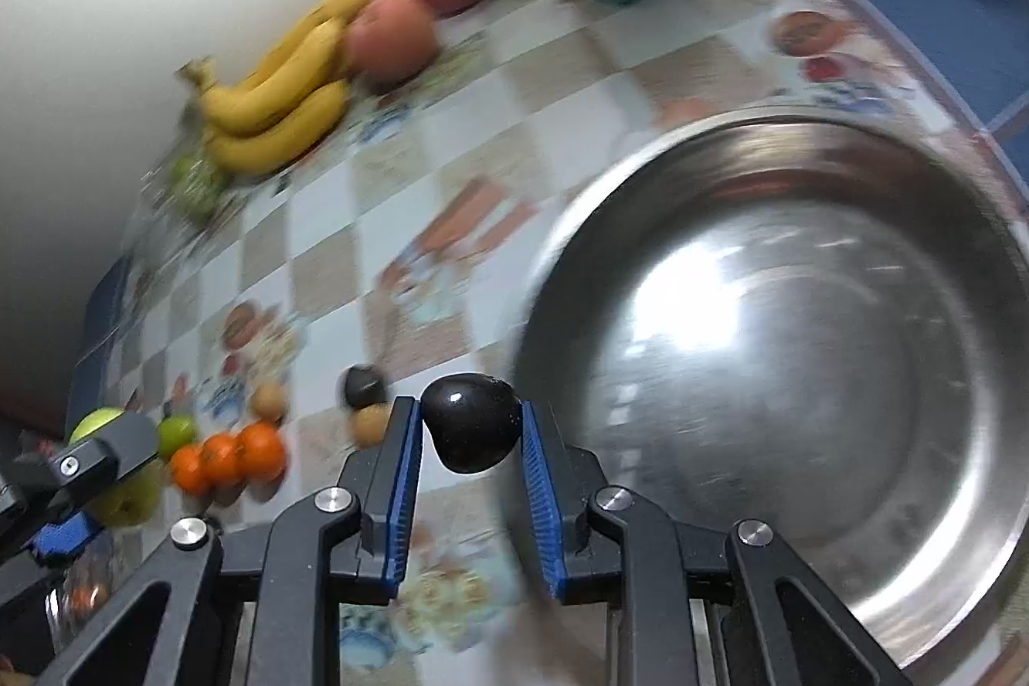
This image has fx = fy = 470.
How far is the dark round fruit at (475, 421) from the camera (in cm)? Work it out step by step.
Real span ≈ 2.7 cm
Edges: (454, 374), (495, 465)
Span in the image = sqrt((495 - 454)^2 + (465 - 374)^2) = 100 px
Distance = focal length * real span / span in the image = 470 * 2.7 / 100 = 12.7 cm
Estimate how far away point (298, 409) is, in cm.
28.3
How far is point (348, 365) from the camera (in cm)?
27.4
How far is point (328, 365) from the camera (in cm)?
28.2
